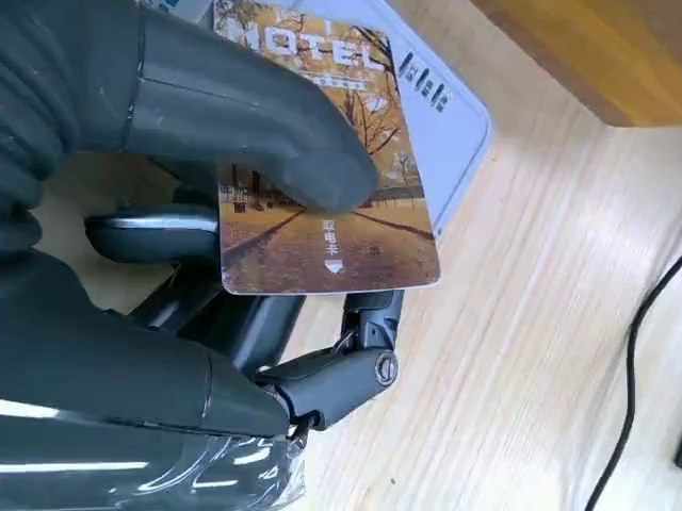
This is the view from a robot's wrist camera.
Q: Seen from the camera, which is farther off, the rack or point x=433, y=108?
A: no rack in view
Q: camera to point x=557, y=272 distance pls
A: 24.2 cm
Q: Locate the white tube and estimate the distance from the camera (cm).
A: white tube not visible
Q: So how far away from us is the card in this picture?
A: 11.6 cm
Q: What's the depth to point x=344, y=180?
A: 10.3 cm
